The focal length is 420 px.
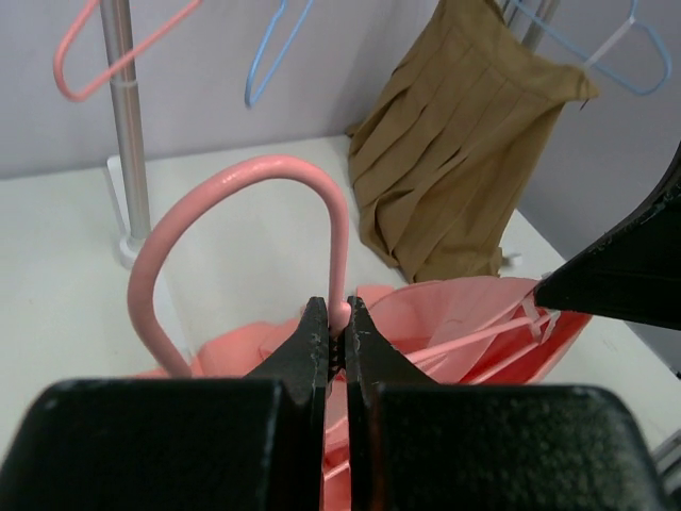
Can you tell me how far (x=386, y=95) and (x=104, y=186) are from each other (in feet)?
1.563

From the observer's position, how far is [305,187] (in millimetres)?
728

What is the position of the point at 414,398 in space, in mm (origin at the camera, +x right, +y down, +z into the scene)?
(6, 11, 33)

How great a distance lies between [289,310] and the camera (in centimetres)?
56.0

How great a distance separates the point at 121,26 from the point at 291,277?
1.167 ft

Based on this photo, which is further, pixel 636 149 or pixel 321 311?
pixel 636 149

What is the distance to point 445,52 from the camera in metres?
0.589

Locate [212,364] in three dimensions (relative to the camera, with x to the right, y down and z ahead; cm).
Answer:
(-15.2, 12.7, 48.1)

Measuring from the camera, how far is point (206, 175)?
69.7 centimetres

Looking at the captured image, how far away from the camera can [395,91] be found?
67.8 centimetres

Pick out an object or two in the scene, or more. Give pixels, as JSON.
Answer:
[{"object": "hanger", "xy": [266, 167]}]

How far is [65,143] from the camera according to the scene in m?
0.617

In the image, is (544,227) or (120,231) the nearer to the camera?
(120,231)

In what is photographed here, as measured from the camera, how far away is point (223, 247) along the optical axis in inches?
23.85

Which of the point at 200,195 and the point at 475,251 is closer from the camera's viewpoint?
the point at 200,195

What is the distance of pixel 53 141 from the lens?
0.606 m

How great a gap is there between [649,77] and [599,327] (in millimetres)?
401

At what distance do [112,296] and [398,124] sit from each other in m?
0.493
